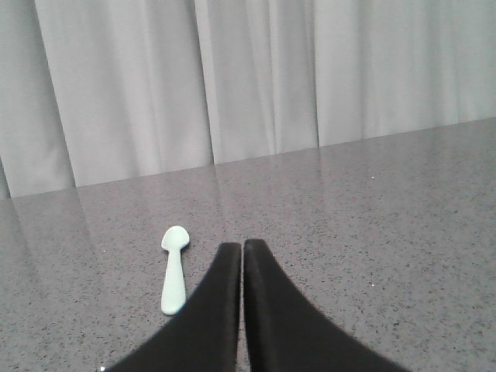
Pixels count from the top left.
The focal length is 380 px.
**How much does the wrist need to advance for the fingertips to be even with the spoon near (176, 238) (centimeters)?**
29.2 centimeters from the fingertips.

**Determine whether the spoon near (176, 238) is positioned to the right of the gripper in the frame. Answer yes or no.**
No

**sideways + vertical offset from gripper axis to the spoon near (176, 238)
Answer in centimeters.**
Go 7.0 centimeters to the left and 16.9 centimeters down.

